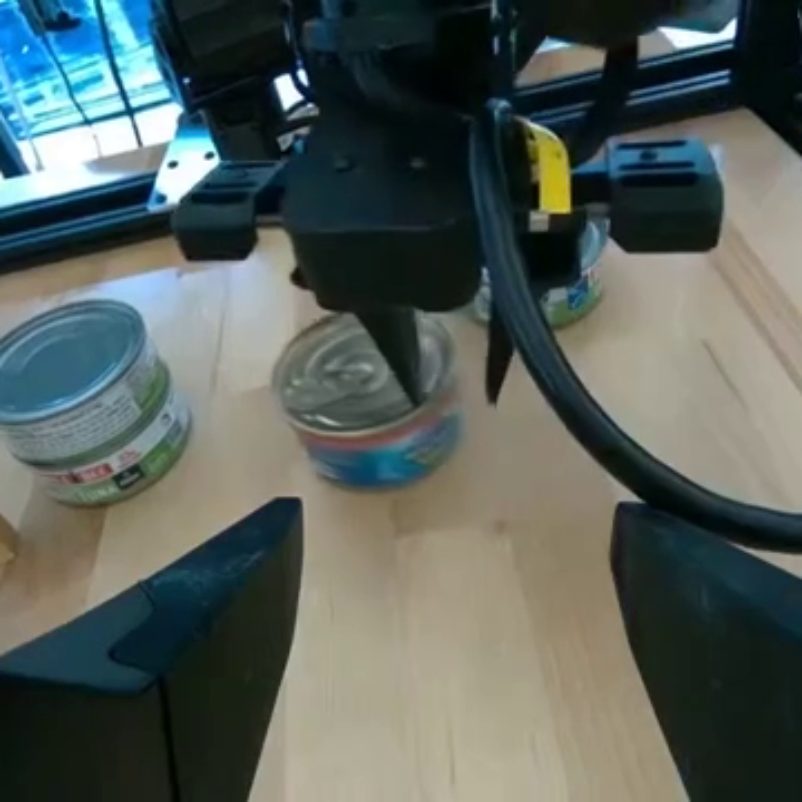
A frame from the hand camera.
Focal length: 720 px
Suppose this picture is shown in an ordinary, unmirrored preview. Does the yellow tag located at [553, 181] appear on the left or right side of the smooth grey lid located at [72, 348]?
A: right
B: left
A
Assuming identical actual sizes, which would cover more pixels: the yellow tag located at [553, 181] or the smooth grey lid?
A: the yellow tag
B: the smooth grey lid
A
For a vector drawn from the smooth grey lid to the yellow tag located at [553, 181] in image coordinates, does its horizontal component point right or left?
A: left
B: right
B
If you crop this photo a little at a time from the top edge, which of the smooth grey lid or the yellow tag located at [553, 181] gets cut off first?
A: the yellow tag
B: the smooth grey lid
A
